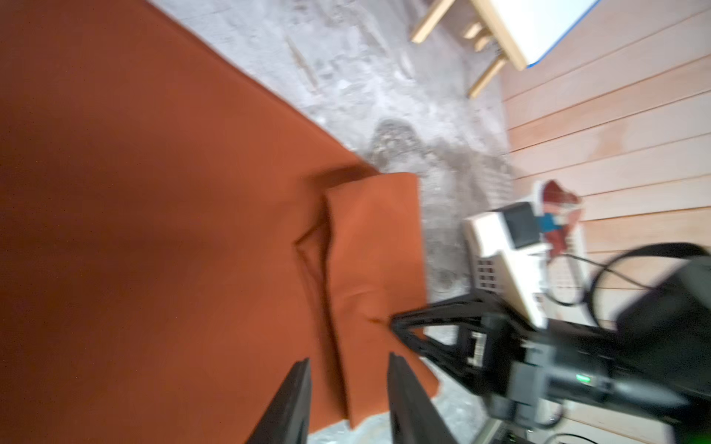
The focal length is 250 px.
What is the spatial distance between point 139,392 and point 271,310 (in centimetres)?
7.3

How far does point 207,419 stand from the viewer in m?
0.140

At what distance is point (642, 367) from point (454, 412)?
209mm

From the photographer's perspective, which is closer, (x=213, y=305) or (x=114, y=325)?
(x=114, y=325)

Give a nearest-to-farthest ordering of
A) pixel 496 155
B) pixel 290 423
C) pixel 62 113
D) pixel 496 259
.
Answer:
pixel 290 423 < pixel 62 113 < pixel 496 259 < pixel 496 155

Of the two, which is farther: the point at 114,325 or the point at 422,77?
the point at 422,77

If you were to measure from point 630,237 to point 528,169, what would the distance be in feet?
0.732

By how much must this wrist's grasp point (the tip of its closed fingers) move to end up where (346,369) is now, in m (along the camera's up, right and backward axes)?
(-0.050, -0.003, -0.091)

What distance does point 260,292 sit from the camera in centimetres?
16.6

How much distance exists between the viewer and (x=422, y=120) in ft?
1.094

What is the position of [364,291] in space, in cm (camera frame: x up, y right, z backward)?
(-5.0, 1.2, -20.4)

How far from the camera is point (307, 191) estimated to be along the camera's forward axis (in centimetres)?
19.7

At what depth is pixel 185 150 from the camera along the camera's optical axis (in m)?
0.149

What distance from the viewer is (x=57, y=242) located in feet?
0.367

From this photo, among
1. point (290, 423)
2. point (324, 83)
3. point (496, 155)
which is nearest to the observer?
point (290, 423)

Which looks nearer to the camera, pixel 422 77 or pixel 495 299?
pixel 495 299

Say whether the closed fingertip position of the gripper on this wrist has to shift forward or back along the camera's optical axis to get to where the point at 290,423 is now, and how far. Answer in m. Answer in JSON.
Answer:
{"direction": "back", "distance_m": 0.030}

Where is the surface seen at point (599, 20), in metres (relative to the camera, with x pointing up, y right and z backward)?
(0.385, 0.500, -0.497)

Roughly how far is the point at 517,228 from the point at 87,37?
0.273 metres

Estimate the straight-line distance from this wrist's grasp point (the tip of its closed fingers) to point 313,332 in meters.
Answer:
0.097

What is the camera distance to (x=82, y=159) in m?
0.120

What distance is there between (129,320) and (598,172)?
2.467 feet

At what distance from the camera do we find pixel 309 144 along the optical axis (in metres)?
0.202

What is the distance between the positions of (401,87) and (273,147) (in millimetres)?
204

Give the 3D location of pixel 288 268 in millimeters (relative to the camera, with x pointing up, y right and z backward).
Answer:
(-29, -44, -180)

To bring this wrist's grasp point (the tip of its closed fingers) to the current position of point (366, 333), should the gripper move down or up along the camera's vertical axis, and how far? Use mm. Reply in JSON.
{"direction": "down", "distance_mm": 30}

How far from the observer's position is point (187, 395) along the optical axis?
135 millimetres
